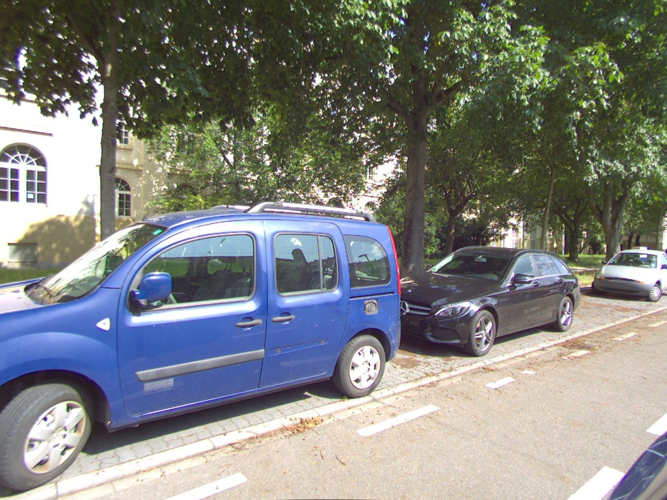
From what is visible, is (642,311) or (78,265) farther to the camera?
(642,311)

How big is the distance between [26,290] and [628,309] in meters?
11.9

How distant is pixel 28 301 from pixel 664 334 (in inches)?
365

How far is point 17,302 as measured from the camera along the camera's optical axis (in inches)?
107

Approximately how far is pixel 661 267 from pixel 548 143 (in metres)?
4.88

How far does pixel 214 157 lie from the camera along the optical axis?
71.7 feet

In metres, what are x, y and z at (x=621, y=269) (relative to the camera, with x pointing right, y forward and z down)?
(8.49, 12.34, 0.56)

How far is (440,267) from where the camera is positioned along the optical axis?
758 centimetres

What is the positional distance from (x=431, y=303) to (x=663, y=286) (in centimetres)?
1009

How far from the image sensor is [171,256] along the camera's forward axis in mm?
3032

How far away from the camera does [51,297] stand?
9.24 feet

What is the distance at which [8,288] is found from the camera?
314 cm

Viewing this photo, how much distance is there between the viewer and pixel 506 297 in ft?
20.1

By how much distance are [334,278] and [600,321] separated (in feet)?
23.5

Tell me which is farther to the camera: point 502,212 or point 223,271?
point 502,212

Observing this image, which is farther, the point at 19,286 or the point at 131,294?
the point at 19,286

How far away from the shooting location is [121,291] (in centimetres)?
274

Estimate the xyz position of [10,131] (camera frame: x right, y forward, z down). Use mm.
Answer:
(-12130, 15322, -4281)

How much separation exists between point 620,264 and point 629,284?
92 centimetres

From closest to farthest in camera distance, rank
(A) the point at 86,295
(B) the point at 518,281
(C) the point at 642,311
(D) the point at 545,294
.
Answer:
(A) the point at 86,295 → (B) the point at 518,281 → (D) the point at 545,294 → (C) the point at 642,311

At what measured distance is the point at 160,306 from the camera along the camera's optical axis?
4287 mm

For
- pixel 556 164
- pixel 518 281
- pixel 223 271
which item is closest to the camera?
pixel 223 271

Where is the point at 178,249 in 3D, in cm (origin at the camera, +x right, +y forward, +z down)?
(-117, 310, 0)
